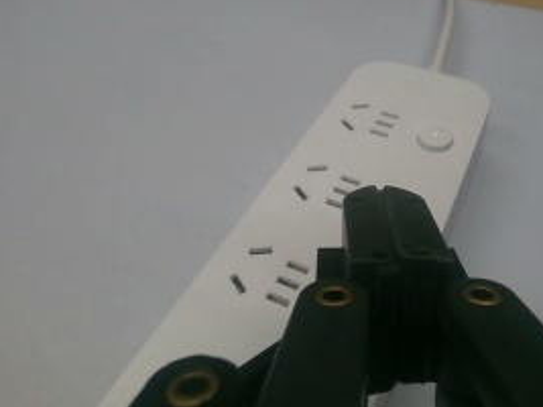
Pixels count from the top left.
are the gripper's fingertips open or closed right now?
The fingertips look closed, pressed together.
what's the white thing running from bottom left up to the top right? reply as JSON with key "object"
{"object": "power strip"}
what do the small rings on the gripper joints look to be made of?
brass or similar gold-coloured metal
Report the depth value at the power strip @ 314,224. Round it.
16cm
